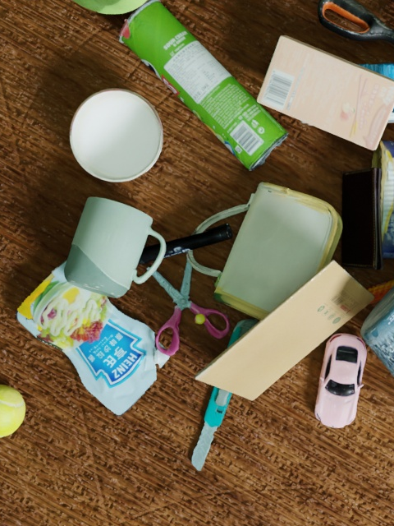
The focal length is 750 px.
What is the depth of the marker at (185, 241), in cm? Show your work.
Edge pixels: (140, 257), (232, 229)
Actual size parallel to the image plane: about 12.1 cm
Size in the image = sqrt((232 - 140)^2 + (257 - 229)^2) = 96 px
Depth = focal length * actual size / size in the image = 750 * 12.1 / 96 = 94.5 cm
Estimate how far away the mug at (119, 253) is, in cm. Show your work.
Edge pixels: (130, 205), (101, 294)
Actual size parallel to the image plane: about 11.4 cm
Size in the image = sqrt((130 - 101)^2 + (294 - 205)^2) = 94 px
Depth = focal length * actual size / size in the image = 750 * 11.4 / 94 = 91.0 cm
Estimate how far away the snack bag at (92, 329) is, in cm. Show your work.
Edge pixels: (42, 280), (149, 388)
Actual size parallel to the image plane: about 19.2 cm
Size in the image = sqrt((149 - 42)^2 + (388 - 280)^2) = 152 px
Depth = focal length * actual size / size in the image = 750 * 19.2 / 152 = 94.7 cm
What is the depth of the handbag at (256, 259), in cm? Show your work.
Edge pixels: (215, 298), (330, 204)
Actual size parallel to the image plane: about 18.6 cm
Size in the image = sqrt((330 - 215)^2 + (298 - 204)^2) = 149 px
Depth = focal length * actual size / size in the image = 750 * 18.6 / 149 = 93.6 cm
